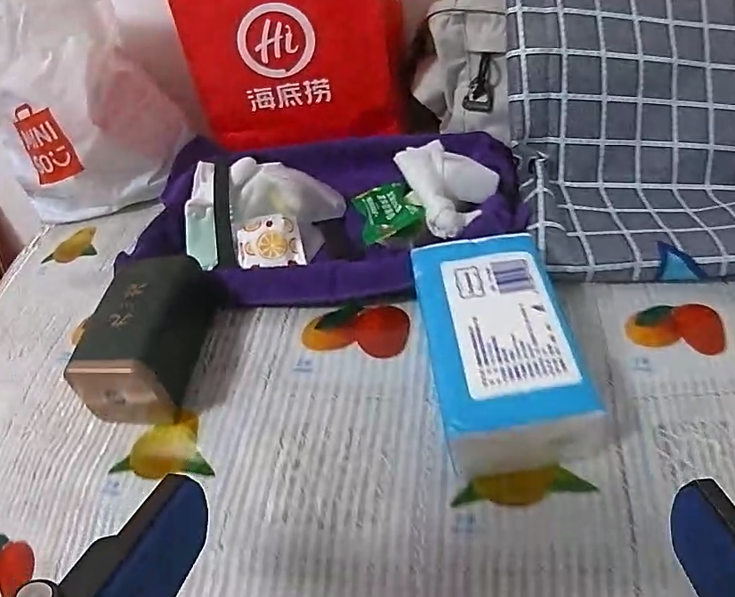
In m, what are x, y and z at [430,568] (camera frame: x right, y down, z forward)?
(0.032, 0.150, 0.277)

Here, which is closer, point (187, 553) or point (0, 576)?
point (187, 553)

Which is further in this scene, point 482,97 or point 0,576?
point 482,97

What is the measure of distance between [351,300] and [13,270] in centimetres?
46.7

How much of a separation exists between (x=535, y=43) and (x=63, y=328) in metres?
0.524

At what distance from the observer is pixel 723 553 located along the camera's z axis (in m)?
0.074

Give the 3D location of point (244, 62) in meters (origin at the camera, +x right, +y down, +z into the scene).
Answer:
(-0.139, -0.253, 0.545)

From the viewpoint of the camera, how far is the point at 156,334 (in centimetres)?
36.9

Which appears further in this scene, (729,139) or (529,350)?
(729,139)

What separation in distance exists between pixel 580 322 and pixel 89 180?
0.539m

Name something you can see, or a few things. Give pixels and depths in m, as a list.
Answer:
- orange-print packet (271,242): 0.479 m
- green packet (385,213): 0.480 m

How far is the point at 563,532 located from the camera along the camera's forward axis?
0.907 feet

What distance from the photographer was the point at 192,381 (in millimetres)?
412

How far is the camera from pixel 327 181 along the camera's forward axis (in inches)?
22.86

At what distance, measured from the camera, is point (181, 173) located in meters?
0.601

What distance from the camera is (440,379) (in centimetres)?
30.5

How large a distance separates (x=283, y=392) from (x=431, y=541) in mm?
156

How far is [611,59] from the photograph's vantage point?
0.440m
